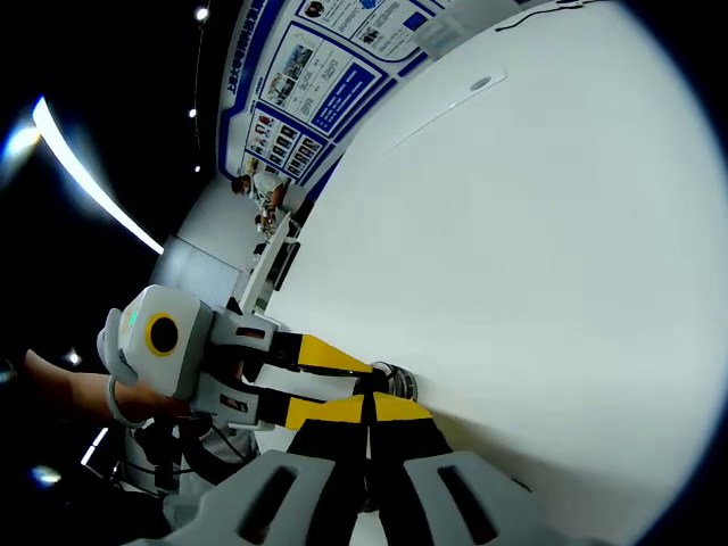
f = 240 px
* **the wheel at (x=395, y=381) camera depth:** 0.126 m
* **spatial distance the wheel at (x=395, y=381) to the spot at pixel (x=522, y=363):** 0.069 m
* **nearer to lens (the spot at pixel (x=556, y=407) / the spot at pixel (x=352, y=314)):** the spot at pixel (x=556, y=407)
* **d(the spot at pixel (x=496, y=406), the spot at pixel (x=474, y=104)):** 0.328 m
